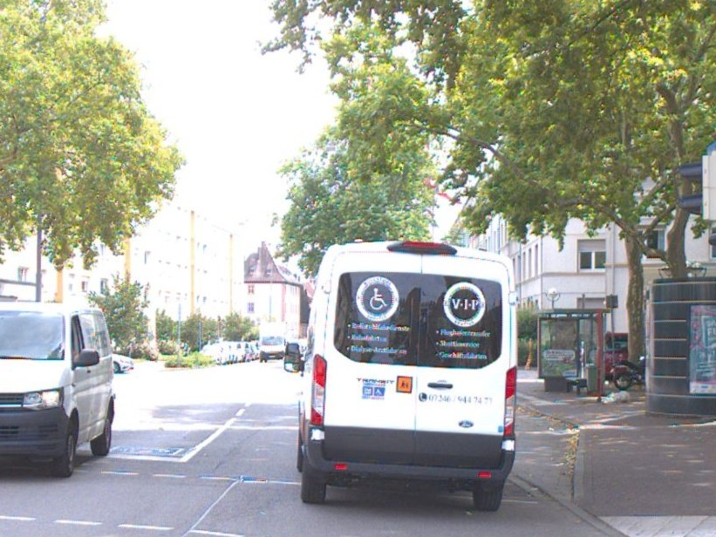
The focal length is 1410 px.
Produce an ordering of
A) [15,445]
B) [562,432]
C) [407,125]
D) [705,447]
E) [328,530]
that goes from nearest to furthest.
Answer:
1. [328,530]
2. [15,445]
3. [705,447]
4. [562,432]
5. [407,125]

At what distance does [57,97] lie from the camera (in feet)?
173

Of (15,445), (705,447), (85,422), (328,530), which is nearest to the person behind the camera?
(328,530)

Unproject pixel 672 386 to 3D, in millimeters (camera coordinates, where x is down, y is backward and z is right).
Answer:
(2328, -29085, 6507)

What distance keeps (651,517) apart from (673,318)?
16183 mm

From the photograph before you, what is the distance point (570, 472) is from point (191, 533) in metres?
8.11

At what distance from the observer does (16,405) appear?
15519 mm

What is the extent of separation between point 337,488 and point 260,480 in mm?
2956

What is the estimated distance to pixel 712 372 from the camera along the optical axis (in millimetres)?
28494

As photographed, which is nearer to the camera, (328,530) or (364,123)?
(328,530)

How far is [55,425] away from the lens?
15.7m

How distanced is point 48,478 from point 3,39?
3787 centimetres

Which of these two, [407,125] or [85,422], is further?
[407,125]

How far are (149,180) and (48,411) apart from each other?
1657 inches

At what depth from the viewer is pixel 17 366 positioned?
1606 cm

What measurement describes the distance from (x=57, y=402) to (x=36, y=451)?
0.66 meters

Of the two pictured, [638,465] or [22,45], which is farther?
[22,45]

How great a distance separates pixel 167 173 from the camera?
54643 mm

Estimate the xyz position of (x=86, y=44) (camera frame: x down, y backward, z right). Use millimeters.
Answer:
(-7864, -52113, -9990)

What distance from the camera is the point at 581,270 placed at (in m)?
76.2

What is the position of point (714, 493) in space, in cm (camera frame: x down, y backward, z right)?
(230, -1505, 383)

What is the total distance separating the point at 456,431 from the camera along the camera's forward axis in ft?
41.4

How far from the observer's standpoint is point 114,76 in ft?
171
